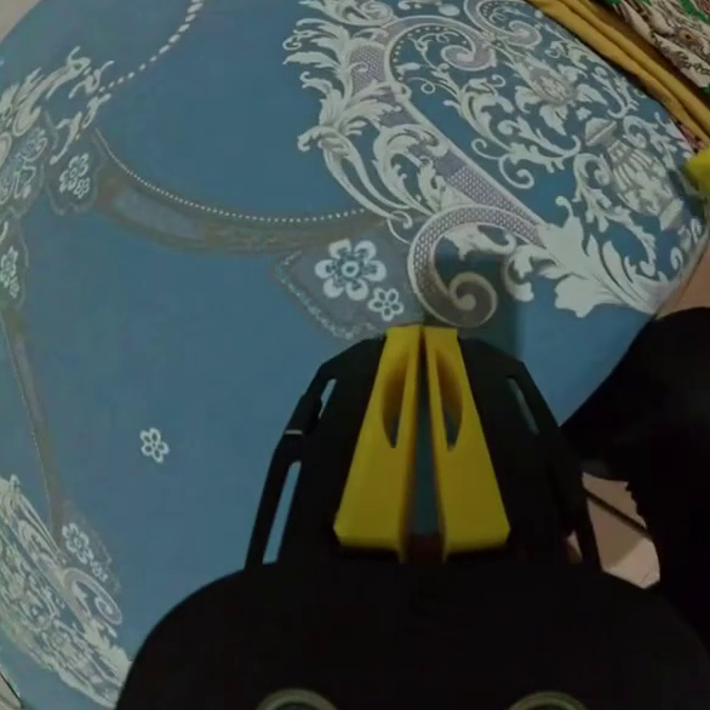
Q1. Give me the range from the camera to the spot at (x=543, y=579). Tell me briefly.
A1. Estimated at 4.6 cm.

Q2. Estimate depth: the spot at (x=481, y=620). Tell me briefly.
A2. 4.4 cm from the camera.

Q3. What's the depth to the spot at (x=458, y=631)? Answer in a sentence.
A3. I'd estimate 4.3 cm.

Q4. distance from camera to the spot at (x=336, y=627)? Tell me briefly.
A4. Maybe 4.7 cm.

